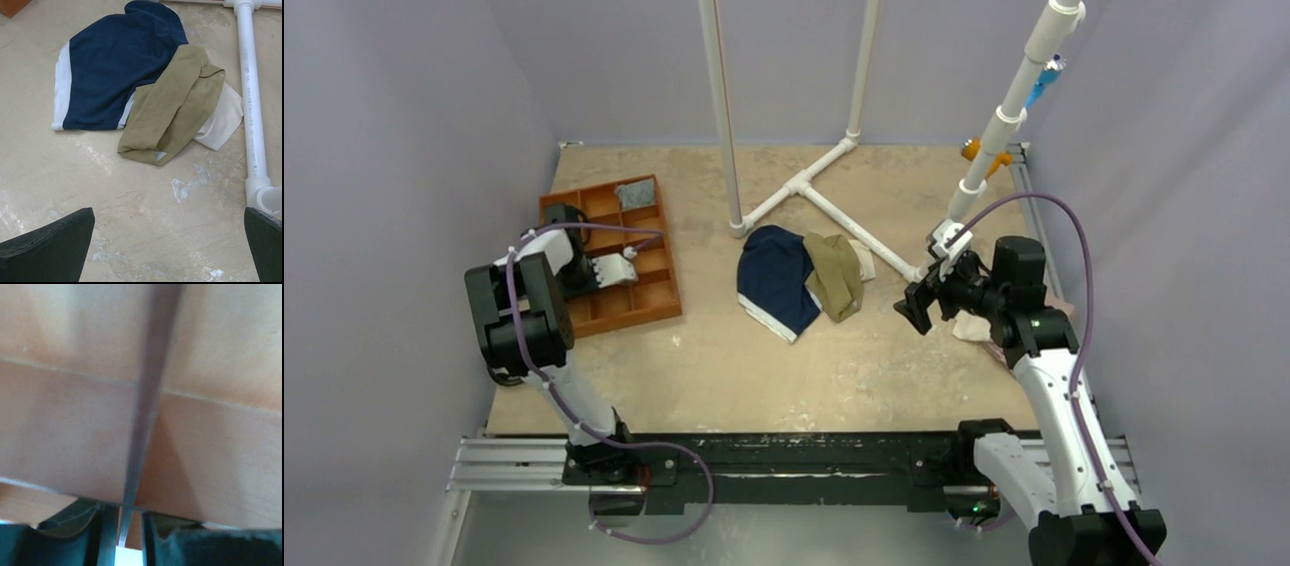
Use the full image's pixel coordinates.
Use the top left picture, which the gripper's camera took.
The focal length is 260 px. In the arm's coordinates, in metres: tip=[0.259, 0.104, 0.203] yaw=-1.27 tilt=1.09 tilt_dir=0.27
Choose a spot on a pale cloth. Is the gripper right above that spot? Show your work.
Pale cloth: at (221, 120)
Spot straight below the gripper: (160, 224)
Gap right in the image ≈ 0.092 m
Gap up in the image ≈ 0.152 m
Image right, in the arm's axes = (cos(yaw), sin(yaw)) = (cos(-1.27), sin(-1.27)) = (0.296, -0.955)
Image up, in the arm's axes = (-sin(yaw), cos(yaw)) = (0.955, 0.296)
Move = gap right * image right + gap up * image up = 0.092 * (0.296, -0.955) + 0.152 * (0.955, 0.296) = (0.172, -0.043) m
Goal = tip + move = (0.259, 0.104) + (0.172, -0.043) = (0.431, 0.061) m
Distance to move = sqrt(0.172^2 + (-0.043)^2) = 0.177 m
Lined up (within 0.02 m)? 0.177 >= 0.02, so no
